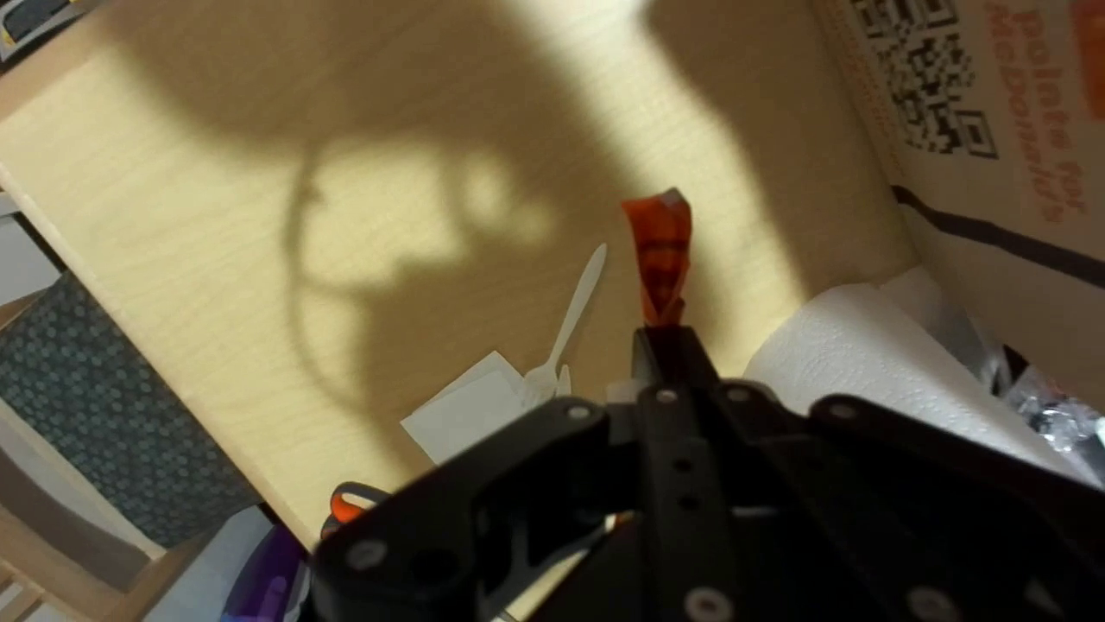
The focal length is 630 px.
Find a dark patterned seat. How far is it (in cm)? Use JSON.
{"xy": [112, 388], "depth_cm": 83.4}
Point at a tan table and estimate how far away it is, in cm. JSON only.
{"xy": [372, 208], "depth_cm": 42.3}
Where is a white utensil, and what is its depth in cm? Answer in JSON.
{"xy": [579, 304], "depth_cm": 44.0}
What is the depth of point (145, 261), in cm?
44.6
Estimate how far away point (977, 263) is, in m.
0.324
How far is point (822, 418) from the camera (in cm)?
12.1
